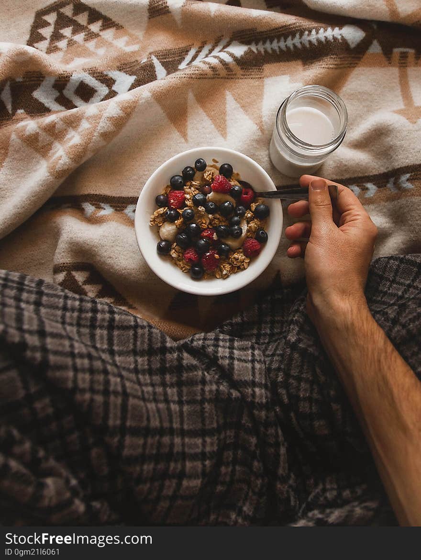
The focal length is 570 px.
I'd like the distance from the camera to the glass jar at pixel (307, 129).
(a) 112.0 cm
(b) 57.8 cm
b
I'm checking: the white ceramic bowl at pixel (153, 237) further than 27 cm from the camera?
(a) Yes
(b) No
a
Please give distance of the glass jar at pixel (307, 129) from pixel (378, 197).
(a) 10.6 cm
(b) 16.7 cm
a
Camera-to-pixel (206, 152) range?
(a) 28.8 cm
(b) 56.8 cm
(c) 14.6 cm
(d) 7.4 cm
b
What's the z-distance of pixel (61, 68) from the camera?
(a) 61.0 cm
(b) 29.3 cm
a
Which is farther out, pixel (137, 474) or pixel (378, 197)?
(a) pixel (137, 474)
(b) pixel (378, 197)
b
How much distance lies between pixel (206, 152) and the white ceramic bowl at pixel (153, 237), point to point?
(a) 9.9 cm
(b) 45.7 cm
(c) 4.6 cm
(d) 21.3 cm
a
